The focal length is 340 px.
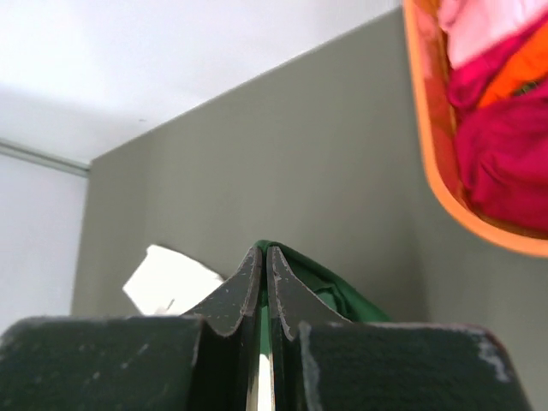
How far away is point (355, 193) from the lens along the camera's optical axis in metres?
0.440

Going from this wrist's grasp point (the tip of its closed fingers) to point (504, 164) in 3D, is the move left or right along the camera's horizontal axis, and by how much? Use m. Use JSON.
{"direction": "right", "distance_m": 0.205}

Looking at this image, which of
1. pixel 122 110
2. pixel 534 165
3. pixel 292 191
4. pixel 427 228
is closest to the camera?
pixel 534 165

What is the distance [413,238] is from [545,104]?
17.6cm

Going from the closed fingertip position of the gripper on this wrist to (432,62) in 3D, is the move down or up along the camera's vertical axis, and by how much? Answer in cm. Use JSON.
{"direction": "up", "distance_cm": 15.3}

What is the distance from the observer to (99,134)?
78.6 cm

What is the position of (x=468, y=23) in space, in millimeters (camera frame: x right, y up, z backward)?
(183, 174, -312)

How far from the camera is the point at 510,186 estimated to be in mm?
295

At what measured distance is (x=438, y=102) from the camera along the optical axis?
29.0 centimetres

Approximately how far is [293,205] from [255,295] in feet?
1.329

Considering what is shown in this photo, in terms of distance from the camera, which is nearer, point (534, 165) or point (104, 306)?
point (534, 165)

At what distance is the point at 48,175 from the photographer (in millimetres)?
885

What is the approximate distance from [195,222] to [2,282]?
0.538 metres

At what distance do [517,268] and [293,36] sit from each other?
0.431 metres

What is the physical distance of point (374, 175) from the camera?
0.430 meters

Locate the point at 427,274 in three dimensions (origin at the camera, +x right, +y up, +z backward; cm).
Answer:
(17.0, -7.3, -36.9)

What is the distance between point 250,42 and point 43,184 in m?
0.696

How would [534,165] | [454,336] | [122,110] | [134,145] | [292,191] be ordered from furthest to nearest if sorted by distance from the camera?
[134,145] → [122,110] → [292,191] → [534,165] → [454,336]

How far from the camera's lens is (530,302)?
31.2 centimetres

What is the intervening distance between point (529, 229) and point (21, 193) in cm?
101.5

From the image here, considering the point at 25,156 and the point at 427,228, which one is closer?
the point at 427,228

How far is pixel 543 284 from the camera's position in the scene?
30.9 centimetres

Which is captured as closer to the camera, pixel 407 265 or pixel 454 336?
pixel 454 336

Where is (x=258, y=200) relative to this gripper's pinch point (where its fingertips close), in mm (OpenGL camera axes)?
(-21, 32, -385)

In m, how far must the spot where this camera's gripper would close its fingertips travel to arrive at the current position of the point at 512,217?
0.264

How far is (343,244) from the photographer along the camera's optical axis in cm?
43.4

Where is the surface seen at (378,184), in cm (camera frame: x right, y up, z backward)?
(13.2, 3.0, -42.5)
